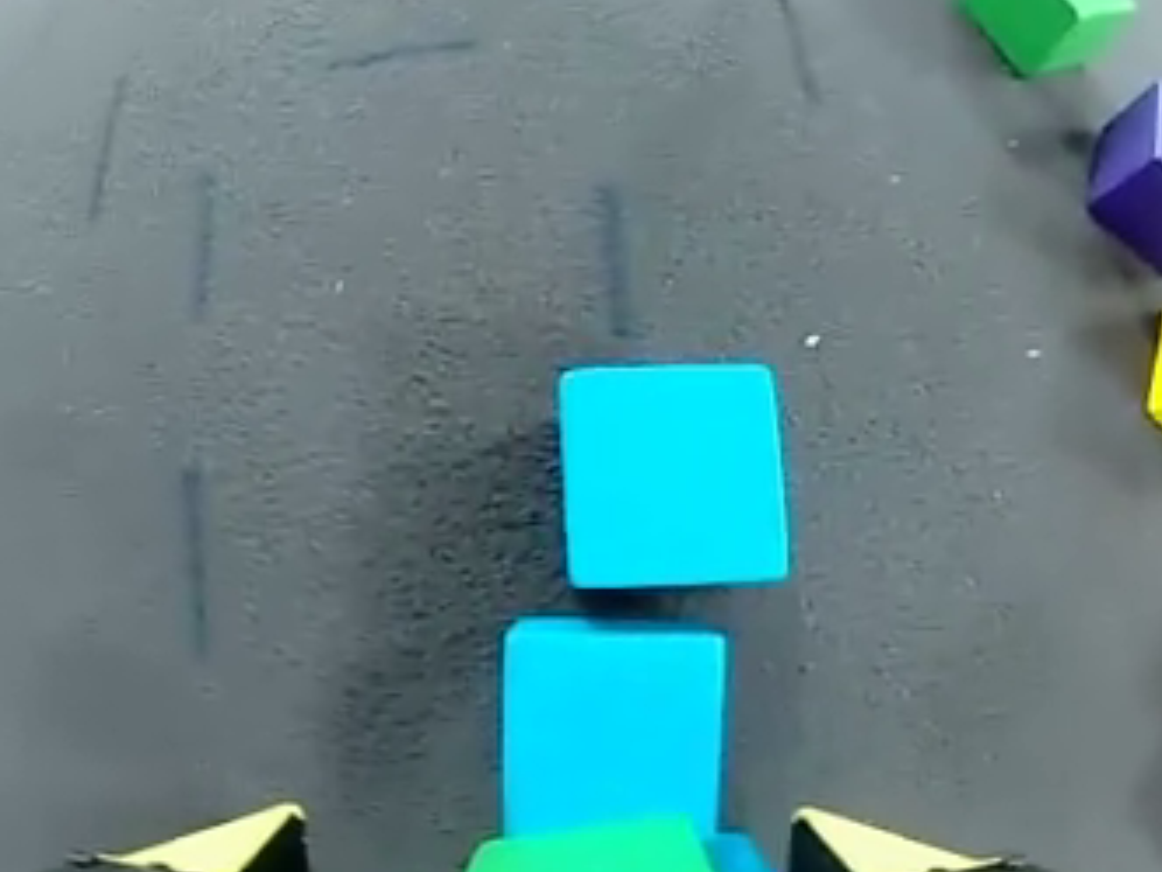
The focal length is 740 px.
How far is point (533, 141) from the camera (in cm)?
12.9
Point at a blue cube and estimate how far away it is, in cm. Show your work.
Pixel: (677, 443)
Edge pixels: (670, 365), (679, 582)
Size in the image = sqrt((679 - 670)**2 + (582 - 365)**2) = 217 px
Physical size ~ 2.9 cm
Distance = focal length * physical size / size in the image = 740 * 2.9 / 217 = 9.9 cm
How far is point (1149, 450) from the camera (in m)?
0.12
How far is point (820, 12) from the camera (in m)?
0.13
